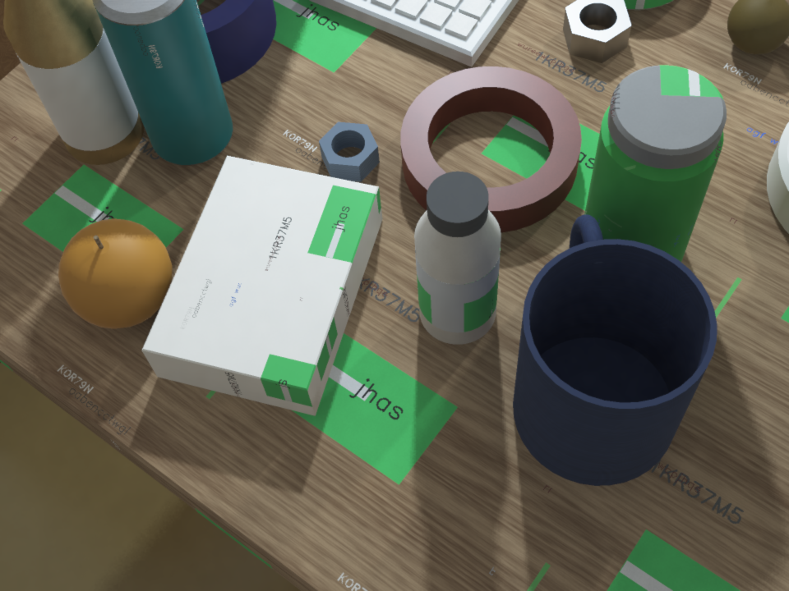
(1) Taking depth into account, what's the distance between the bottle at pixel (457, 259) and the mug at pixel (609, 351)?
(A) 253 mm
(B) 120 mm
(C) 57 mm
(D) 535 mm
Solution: B
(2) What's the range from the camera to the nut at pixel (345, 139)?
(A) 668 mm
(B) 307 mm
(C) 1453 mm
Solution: A
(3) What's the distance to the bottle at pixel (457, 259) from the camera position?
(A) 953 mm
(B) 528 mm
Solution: B
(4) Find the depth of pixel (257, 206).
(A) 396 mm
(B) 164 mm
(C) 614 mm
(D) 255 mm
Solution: C
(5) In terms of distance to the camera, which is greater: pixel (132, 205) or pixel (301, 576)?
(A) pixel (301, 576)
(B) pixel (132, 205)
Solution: B
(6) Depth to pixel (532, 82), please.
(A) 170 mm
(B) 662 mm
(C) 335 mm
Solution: B
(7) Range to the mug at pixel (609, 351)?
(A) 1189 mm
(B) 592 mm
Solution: B
